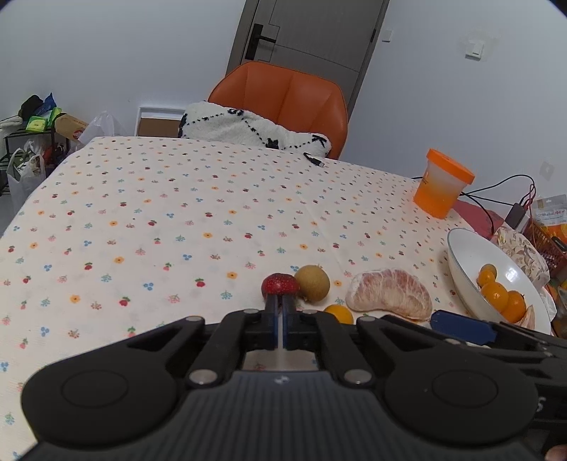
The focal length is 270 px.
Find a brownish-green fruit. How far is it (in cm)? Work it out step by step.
Pixel: (314, 281)
Opposite edges: (308, 265), (318, 301)
Span in the image = √((318 − 308)² + (301 − 265)²) = 37 px
Real span ≈ 2.7 cm
Distance = focal length × real span ÷ span in the image = 270 × 2.7 ÷ 37 = 19.7 cm
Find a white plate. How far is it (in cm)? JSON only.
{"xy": [471, 250], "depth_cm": 30.5}
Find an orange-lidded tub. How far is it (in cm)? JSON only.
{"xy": [445, 178], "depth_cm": 37.7}
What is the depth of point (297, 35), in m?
1.212
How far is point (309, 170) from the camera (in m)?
0.411
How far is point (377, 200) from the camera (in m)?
0.390
